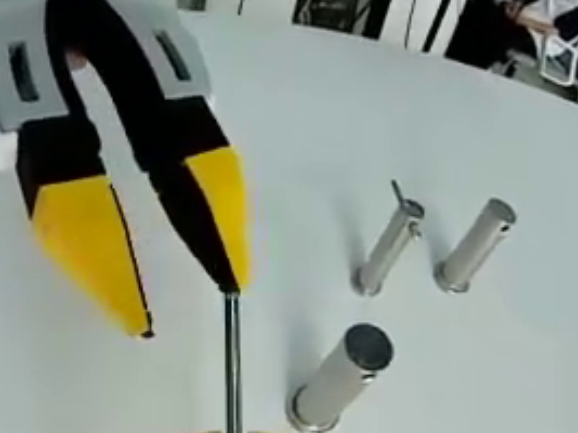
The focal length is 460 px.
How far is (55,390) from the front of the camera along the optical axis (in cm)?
16.9

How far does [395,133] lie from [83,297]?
0.29 m

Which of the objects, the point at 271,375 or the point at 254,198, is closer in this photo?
the point at 271,375

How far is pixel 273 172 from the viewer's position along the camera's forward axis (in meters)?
0.31

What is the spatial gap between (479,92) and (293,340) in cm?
44.4

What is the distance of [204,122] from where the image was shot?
0.15 meters

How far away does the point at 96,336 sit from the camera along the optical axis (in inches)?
7.62

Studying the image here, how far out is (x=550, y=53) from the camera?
2.02 meters

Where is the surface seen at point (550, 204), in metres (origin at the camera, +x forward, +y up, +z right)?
(0.389, 0.013, 0.253)

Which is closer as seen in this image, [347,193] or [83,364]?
[83,364]

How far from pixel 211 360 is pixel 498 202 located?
0.576ft

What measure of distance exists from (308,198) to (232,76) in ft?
0.51

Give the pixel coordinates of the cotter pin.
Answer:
(230, 373)

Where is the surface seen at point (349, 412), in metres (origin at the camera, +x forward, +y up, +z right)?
(0.201, -0.091, 0.031)

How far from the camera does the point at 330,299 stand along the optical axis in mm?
246

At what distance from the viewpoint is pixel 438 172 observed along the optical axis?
365mm

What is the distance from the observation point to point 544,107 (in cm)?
58.2

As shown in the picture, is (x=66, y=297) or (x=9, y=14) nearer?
(x=9, y=14)
